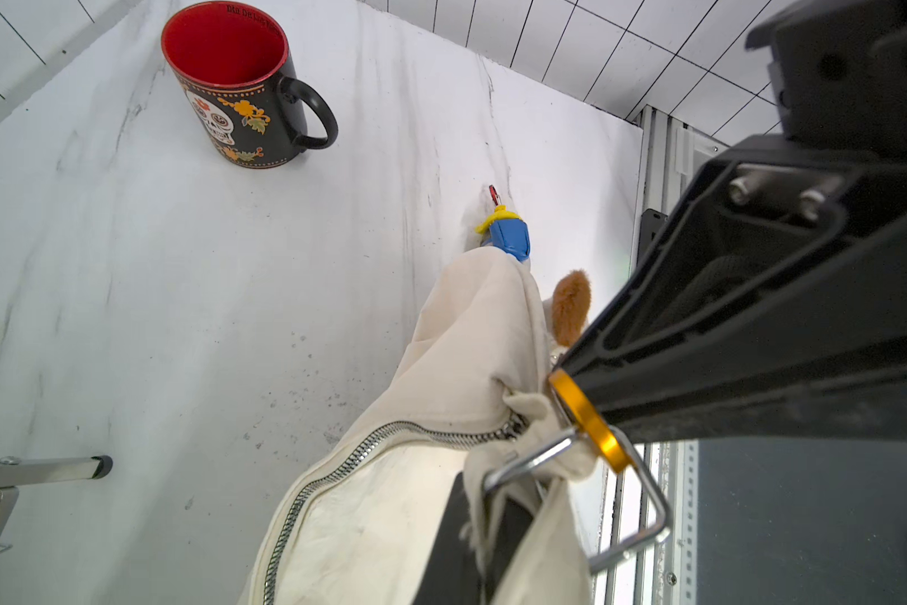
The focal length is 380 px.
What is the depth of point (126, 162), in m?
0.389
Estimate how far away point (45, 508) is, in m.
0.283
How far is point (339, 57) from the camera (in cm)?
50.6
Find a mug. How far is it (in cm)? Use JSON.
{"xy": [224, 41], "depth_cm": 37.1}
